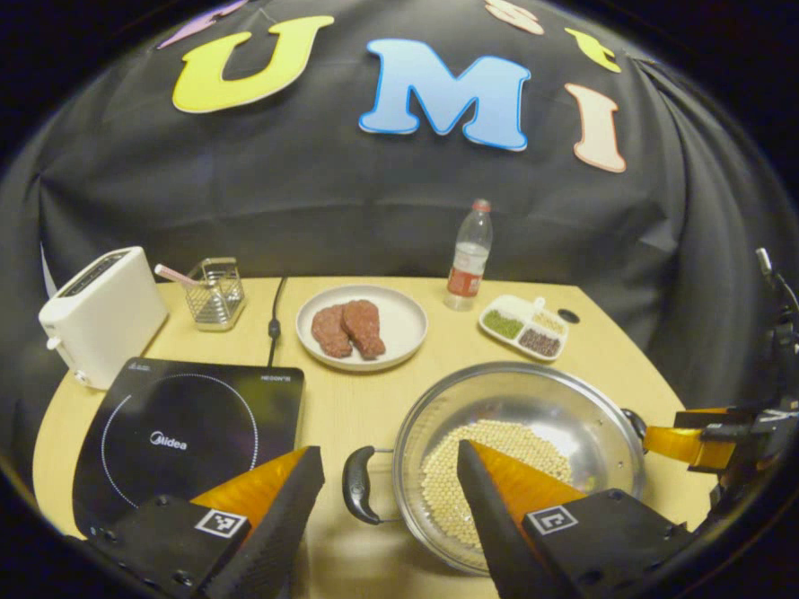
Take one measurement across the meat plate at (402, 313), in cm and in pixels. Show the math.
Real span ≈ 20.2 cm
Edge pixels: (296, 328), (426, 328)
Span in the image = 426 − 296 = 130 px
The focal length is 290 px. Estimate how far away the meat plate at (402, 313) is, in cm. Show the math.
Depth = focal length × real span ÷ span in the image = 290 × 20.2 ÷ 130 = 45.1 cm
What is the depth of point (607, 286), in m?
0.649
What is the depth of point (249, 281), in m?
0.574
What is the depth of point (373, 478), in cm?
25.7
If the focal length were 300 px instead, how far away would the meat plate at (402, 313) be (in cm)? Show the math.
Depth = focal length × real span ÷ span in the image = 300 × 20.2 ÷ 130 = 46.6 cm
